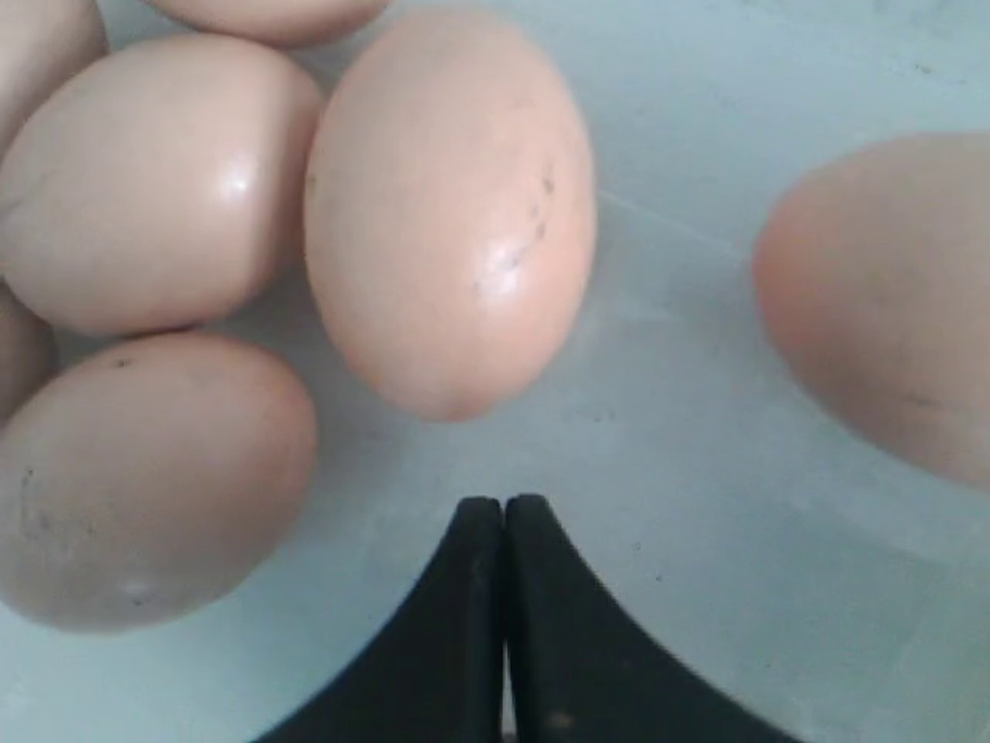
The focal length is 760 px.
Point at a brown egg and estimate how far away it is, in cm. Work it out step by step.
Position in the image: (452, 220)
Edges: (307, 215), (596, 215)
Size in pixels = 596 - 307 = 289 px
True size ~ 4.0 cm
Distance from the camera = focal length * true size / size in pixels = 760 * 4.0 / 289 = 10.5 cm
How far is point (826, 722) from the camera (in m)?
0.130
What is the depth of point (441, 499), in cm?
14.3
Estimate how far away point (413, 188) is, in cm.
9.7
